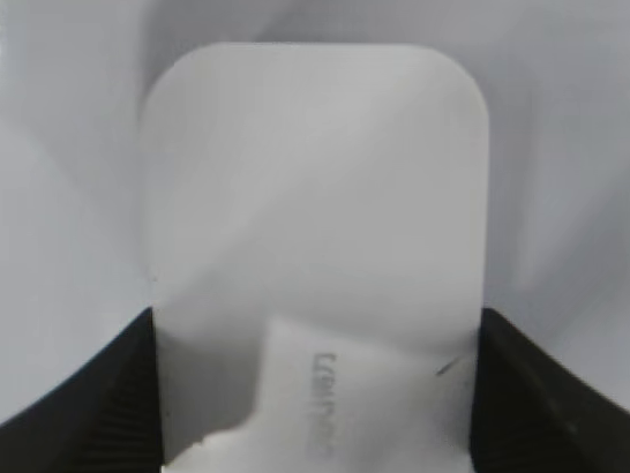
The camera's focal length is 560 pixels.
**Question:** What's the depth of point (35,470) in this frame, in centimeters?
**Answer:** That's 6.7 cm.

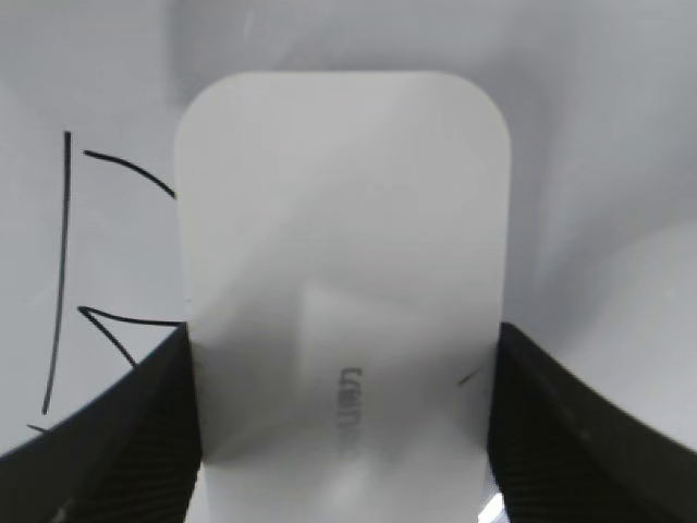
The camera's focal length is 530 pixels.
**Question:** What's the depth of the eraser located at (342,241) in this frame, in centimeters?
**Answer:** That's 9.6 cm.

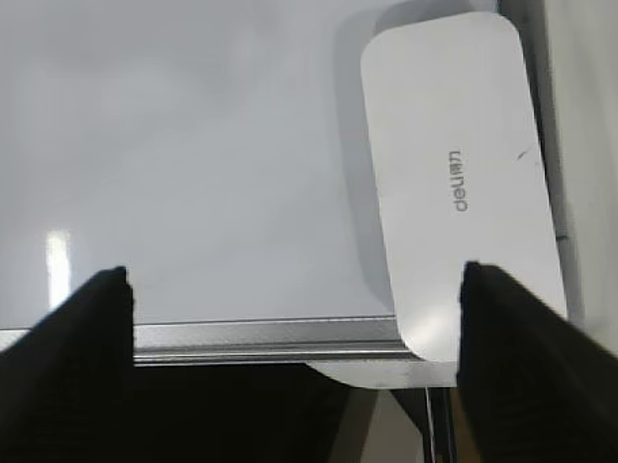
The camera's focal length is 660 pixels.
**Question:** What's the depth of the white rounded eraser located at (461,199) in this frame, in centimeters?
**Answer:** That's 24.6 cm.

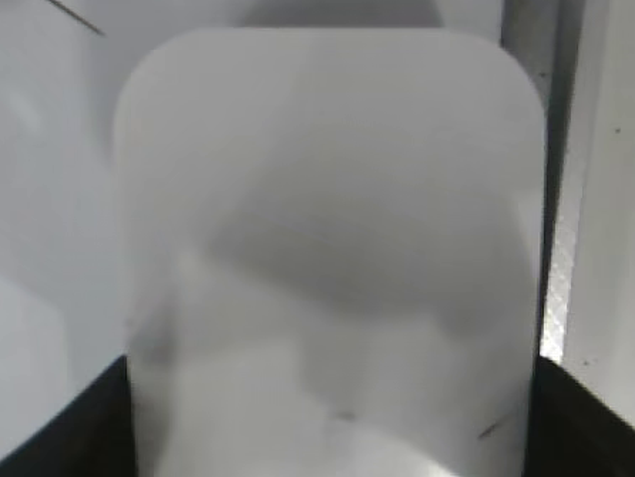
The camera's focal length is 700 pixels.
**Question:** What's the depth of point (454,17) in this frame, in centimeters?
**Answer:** That's 12.5 cm.

